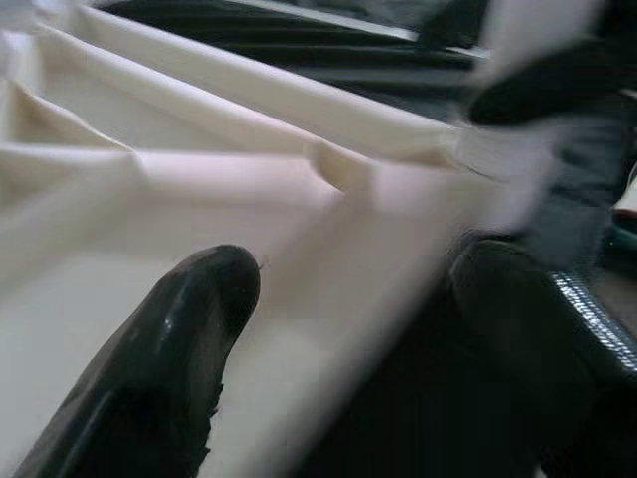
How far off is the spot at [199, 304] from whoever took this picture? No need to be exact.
3 in.
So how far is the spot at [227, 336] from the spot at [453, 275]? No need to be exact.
2 in.
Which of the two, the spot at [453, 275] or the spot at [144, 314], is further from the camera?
The spot at [453, 275].
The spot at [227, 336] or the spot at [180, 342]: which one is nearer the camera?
The spot at [180, 342].
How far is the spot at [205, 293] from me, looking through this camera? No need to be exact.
3 in.
